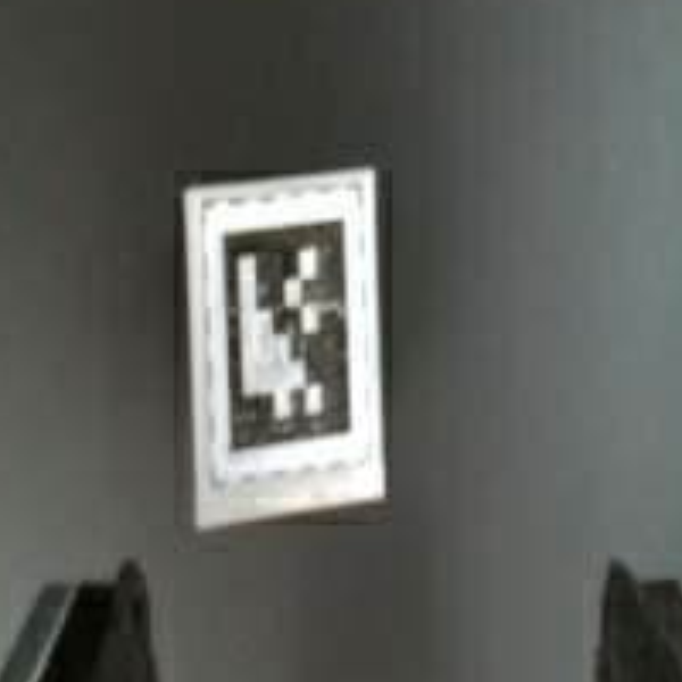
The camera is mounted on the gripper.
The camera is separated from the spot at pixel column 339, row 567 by 0.12 metres.
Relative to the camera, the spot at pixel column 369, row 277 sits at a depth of 0.09 metres.
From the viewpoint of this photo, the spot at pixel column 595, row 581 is 0.12 metres away.
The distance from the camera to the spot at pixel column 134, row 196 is 0.11 metres.
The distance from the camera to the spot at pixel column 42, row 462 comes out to 0.11 metres.
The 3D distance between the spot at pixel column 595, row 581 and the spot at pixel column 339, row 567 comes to 0.06 metres.
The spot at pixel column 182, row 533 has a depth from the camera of 0.12 metres.
